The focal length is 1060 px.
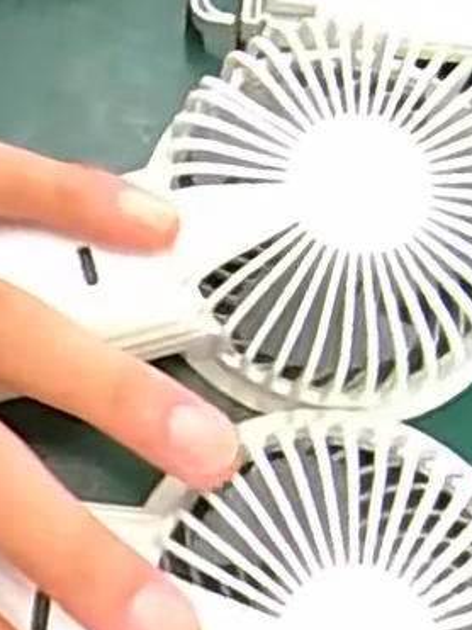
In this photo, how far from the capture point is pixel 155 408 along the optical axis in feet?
0.641

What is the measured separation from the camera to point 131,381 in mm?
194

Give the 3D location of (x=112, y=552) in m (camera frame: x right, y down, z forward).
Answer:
(-0.022, 0.041, 0.187)

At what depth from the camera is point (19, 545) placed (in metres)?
0.185

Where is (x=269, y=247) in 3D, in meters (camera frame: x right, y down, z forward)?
(0.006, -0.014, 0.214)

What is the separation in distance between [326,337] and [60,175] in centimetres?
6.4

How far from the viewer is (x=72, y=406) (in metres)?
0.198

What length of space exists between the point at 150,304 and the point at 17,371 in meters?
0.033

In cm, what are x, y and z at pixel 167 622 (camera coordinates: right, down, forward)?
(-1.2, 5.2, 18.7)

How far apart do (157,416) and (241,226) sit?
0.144 ft

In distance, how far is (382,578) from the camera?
20.0 cm

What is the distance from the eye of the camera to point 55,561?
0.607 feet

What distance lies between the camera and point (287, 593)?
0.198 metres

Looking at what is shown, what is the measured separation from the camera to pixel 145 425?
7.71 inches

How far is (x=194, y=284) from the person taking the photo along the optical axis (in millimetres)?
217
